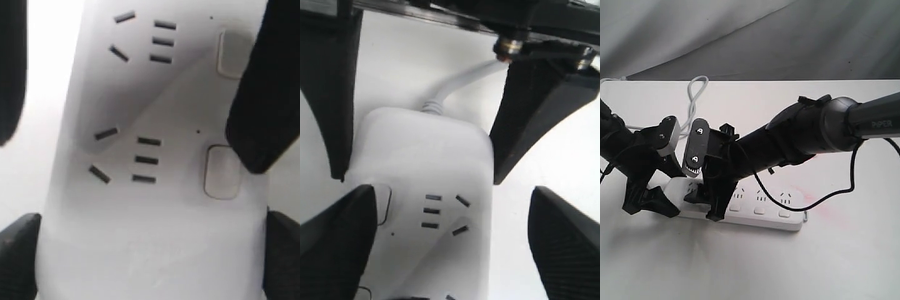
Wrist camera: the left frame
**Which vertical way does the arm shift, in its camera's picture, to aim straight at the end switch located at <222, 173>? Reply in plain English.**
Go up.

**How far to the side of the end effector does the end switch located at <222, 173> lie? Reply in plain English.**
Should be 2.1 centimetres right.

